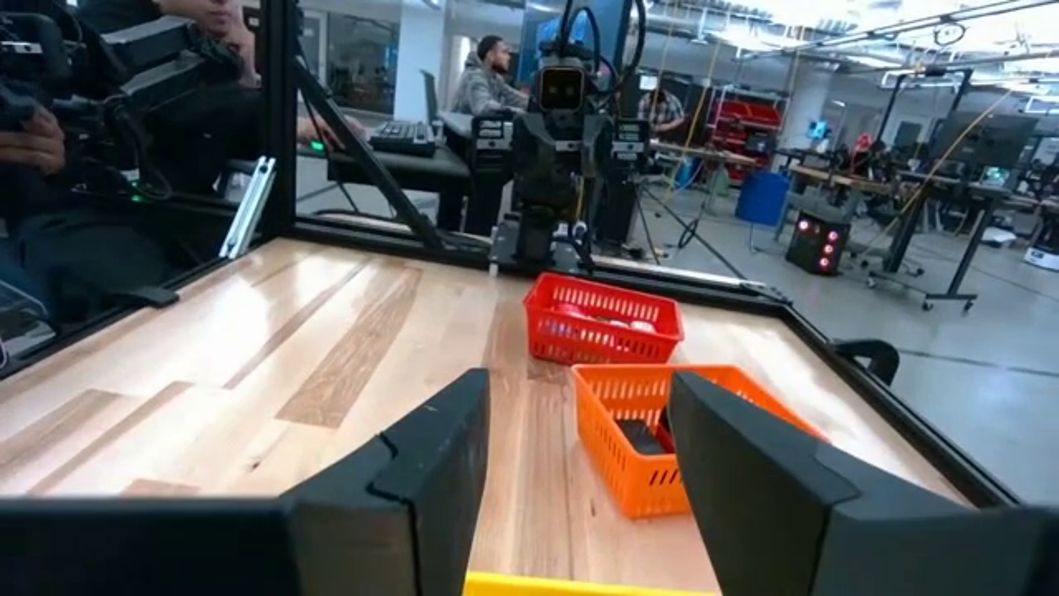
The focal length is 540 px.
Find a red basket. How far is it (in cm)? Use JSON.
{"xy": [571, 340], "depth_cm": 51.6}
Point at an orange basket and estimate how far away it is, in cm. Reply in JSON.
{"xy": [622, 391], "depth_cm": 42.3}
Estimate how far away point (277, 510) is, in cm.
3.6
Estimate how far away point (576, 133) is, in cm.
55.2
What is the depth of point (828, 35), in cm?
427.0
